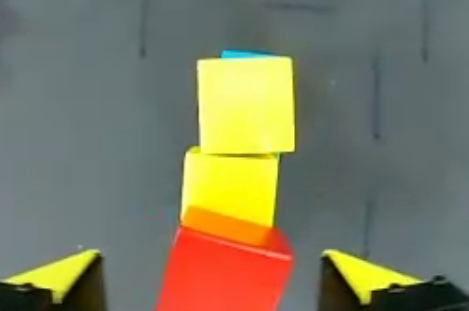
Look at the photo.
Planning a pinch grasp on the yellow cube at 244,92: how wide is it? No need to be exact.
~1 inch

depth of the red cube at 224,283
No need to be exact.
~4 inches

